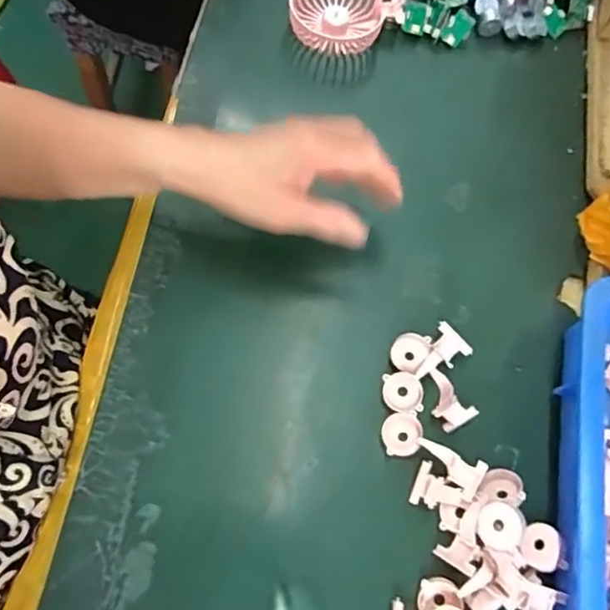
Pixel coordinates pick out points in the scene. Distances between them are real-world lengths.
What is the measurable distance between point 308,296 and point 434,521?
0.19 m

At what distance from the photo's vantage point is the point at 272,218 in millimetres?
410

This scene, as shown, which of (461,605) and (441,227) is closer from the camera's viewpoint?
(461,605)

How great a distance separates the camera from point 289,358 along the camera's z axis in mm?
466

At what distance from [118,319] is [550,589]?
351mm

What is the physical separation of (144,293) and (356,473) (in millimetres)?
208

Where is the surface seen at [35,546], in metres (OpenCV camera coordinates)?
(-0.175, 0.156, 0.408)

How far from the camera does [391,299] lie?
488mm

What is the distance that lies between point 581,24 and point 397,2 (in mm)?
187

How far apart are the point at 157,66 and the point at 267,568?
34.20 inches

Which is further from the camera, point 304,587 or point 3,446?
point 304,587

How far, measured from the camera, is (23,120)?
0.41 meters

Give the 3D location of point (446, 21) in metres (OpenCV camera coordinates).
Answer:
(0.135, -0.269, 0.564)

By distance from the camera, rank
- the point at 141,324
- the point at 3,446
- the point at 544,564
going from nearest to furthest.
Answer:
the point at 3,446 < the point at 544,564 < the point at 141,324

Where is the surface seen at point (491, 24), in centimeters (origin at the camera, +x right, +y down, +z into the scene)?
(17.9, -26.8, 56.7)

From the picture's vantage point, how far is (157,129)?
1.368 feet

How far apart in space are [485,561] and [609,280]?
207 millimetres

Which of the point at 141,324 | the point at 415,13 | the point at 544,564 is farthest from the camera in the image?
the point at 415,13

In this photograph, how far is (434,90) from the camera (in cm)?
57.2

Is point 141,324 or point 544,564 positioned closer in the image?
point 544,564

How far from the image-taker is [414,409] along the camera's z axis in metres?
0.45

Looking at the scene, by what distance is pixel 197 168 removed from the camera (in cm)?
41.0

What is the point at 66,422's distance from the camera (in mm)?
423
